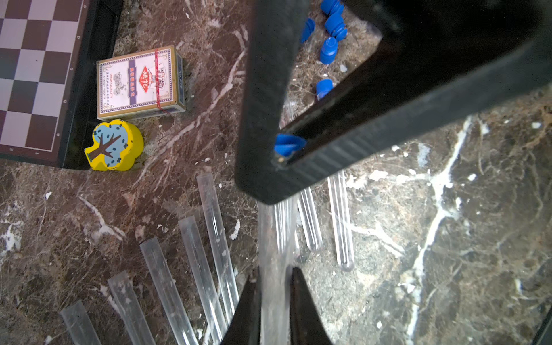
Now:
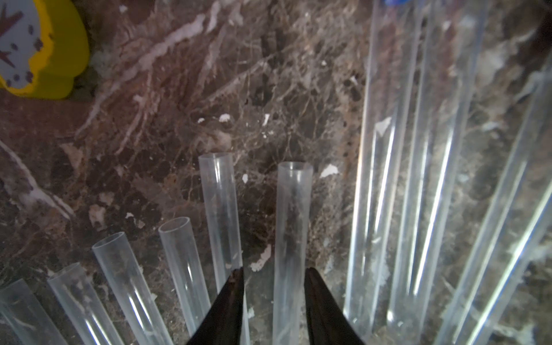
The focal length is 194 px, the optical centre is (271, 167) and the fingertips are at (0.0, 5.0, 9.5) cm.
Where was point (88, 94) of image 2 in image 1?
[141, 164]
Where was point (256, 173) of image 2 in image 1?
[225, 181]
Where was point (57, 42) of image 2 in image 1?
[133, 143]
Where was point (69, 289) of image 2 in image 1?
[117, 296]
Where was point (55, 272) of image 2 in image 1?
[107, 285]
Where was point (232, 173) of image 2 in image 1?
[213, 185]
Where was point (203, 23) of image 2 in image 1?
[194, 124]
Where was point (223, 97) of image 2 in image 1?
[206, 150]
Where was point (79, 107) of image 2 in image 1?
[135, 172]
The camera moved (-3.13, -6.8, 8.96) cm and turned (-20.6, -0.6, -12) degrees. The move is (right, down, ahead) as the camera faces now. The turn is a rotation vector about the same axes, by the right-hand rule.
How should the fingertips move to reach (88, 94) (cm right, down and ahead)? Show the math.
Same point in image 1: (141, 164)
Lens distortion: small
Corrected for the turn = (141, 164) rotated by (20.6, 0.6, 12) degrees = (142, 61)
Parallax in x = 142 - 88 = 54 px
Pixels from centre = 142 - 271 = -129 px
Depth = (focal length * move right - pixels from centre * move ahead) / parallax = (194 * (-3.13) - (-129) * 8.96) / 54 = (-607.22 - (-1155.84)) / 54 = 548.62 / 54 = 10.2 cm
Right of the camera ≈ -9.7 cm
Down from the camera ≈ -3.6 cm
Offset = (right, down, depth) - fingertips = (-9.7, -3.6, 10.2) - (0.0, 5.0, 9.5) = (-9.7, -8.6, 0.7) cm
Would the fingertips close on that exact spot? no
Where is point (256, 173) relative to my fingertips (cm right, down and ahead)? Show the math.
Same point in image 1: (225, 181)
Lens distortion: small
Corrected for the turn = (225, 181) rotated by (20.6, 0.6, 12) degrees = (231, 100)
Parallax in y = 100 - 173 = -73 px
Pixels from centre = 100 - 167 = -67 px
Depth = (focal length * move down - pixels from centre * move ahead) / parallax = (194 * (-6.8) - (-67) * 8.96) / (-73) = (-1319.2 - (-600.32)) / (-73) = -718.88 / (-73) = 9.8 cm
Right of the camera = (x - centre x) * depth / focal length = (256 - 271) * 9.8 / 194 = -0.8 cm
Down from the camera = (y - centre y) * depth / focal length = (173 - 167) * 9.8 / 194 = 0.3 cm
Offset = (right, down, depth) - fingertips = (-0.8, 0.3, 9.8) - (0.0, 5.0, 9.5) = (-0.8, -4.7, 0.3) cm
Would the fingertips close on that exact spot? no
